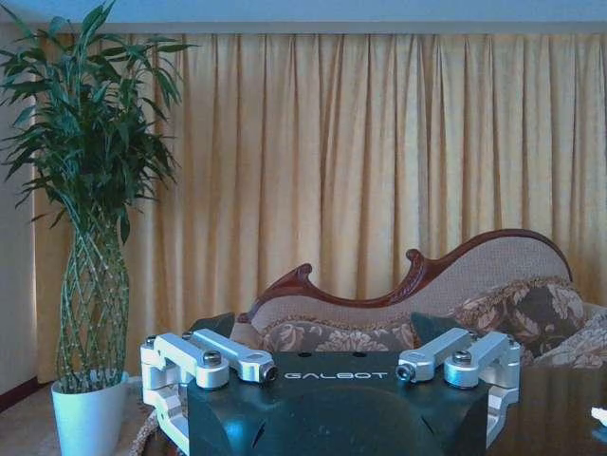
In this picture, how far from the camera is the spot at (21, 224)?
2.36m
I want to know how far the spot at (27, 416) is from the camera.
2.12m
Compute the norm of the vector from the spot at (27, 416) to the spot at (103, 434).
0.74m
Say the depth of the spot at (512, 102).
2.46m
Camera-to-spot at (103, 434) range?
1.74m
How do the spot at (561, 79) and the spot at (563, 257) compare, which is closer to the camera?
the spot at (563, 257)
what is distance of the spot at (186, 205) to the camera
2.46m
